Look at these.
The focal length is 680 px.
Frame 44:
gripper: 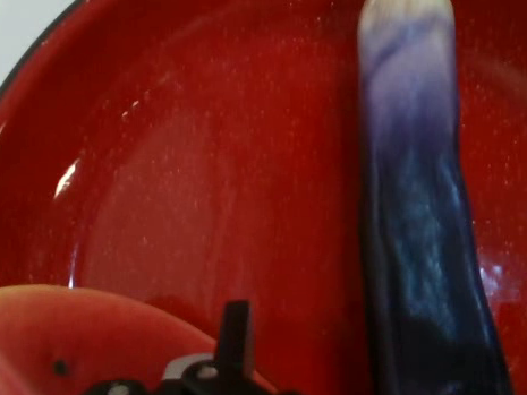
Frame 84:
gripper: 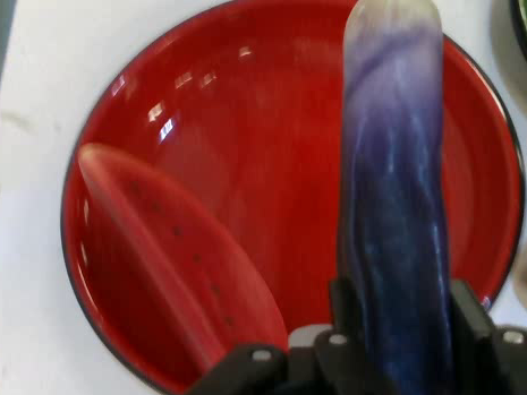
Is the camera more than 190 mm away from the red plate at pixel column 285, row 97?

yes

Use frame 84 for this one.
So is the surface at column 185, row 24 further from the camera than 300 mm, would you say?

yes

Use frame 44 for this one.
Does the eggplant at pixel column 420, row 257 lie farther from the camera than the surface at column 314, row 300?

no

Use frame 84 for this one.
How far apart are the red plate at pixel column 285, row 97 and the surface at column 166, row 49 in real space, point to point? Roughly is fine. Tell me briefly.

Roughly 76 mm in a straight line.

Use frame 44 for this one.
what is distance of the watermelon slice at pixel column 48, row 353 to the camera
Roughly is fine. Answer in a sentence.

The camera is 173 mm from the watermelon slice at pixel column 48, row 353.

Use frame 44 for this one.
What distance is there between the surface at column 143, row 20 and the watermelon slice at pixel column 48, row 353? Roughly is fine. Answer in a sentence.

They're about 122 mm apart.

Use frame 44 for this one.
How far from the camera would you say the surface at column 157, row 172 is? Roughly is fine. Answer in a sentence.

It's about 251 mm away.

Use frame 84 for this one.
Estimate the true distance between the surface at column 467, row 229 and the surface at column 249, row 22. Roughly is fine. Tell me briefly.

Estimated: 174 mm.

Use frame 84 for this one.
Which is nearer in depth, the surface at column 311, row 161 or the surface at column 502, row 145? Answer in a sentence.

The surface at column 502, row 145 is closer.

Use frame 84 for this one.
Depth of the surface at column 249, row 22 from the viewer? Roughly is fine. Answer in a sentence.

The depth is 408 mm.

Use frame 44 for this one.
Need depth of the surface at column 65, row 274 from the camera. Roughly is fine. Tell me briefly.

Maybe 250 mm.

